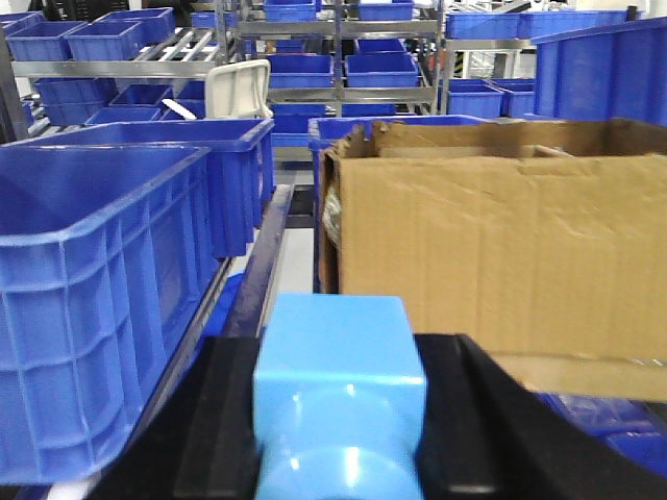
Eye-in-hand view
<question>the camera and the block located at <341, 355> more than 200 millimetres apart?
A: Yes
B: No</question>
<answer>B</answer>
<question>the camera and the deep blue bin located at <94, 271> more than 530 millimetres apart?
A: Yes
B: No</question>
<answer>B</answer>
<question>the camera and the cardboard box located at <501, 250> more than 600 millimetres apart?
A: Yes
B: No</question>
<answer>B</answer>
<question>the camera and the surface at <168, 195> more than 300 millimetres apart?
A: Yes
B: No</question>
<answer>A</answer>
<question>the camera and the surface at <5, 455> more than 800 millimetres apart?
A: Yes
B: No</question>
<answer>B</answer>
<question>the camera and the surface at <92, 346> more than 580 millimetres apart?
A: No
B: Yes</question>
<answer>A</answer>
